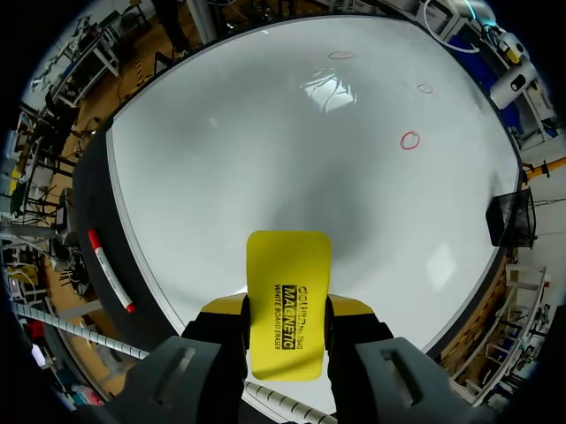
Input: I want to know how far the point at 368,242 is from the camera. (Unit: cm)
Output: roughly 17.0 cm
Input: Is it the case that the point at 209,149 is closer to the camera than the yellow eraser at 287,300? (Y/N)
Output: N
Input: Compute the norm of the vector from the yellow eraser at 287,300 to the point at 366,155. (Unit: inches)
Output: roughly 6.5 in
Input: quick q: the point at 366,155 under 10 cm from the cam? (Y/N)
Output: N
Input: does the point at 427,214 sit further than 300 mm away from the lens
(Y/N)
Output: N
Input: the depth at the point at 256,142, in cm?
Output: roughly 17.9 cm
